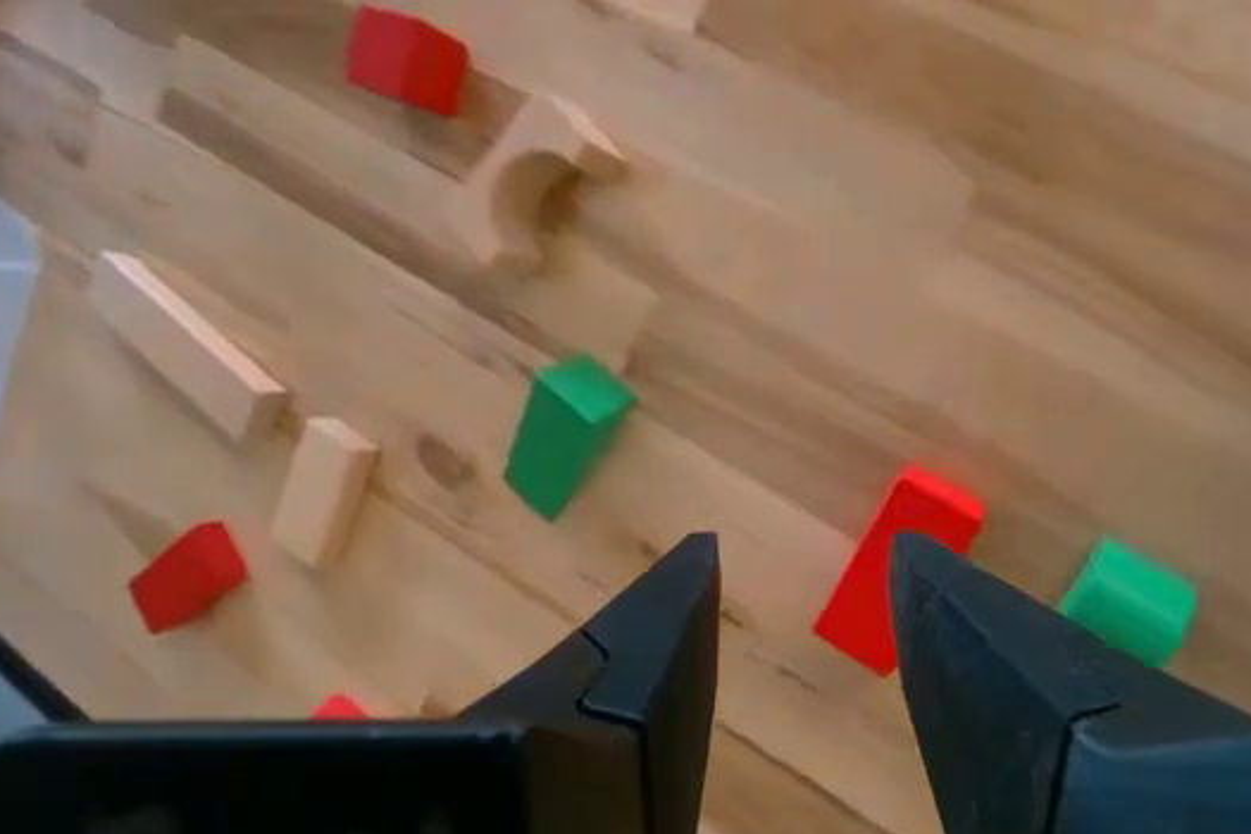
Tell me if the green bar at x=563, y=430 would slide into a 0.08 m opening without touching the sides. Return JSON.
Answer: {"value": true}
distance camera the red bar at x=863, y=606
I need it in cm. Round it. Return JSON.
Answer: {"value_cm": 25}
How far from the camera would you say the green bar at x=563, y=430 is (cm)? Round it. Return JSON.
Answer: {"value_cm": 29}
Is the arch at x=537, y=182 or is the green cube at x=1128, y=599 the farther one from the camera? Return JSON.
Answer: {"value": "arch"}
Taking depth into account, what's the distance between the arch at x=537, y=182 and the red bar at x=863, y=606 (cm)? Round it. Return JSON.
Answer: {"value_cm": 20}
